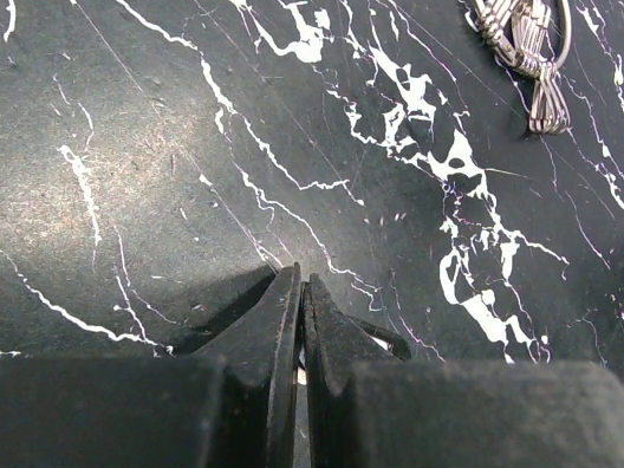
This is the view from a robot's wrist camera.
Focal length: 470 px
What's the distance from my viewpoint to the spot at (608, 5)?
11.3 inches
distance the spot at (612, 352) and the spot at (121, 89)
10.5 inches
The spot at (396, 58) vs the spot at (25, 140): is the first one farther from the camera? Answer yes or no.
Yes
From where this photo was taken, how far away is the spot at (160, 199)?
5.3 inches
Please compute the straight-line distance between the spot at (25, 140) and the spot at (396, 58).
5.4 inches
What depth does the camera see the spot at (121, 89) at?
5.1 inches
